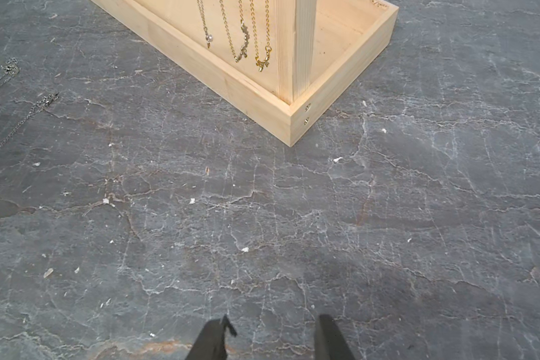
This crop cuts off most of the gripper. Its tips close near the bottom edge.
<question>Quick one: depth of the pale wooden jewelry display stand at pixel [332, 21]?</question>
<answer>roughly 34.9 centimeters</answer>
<question>lateral delta fingertips to the pale wooden jewelry display stand</question>
<answer>right: 6.2 centimeters</answer>
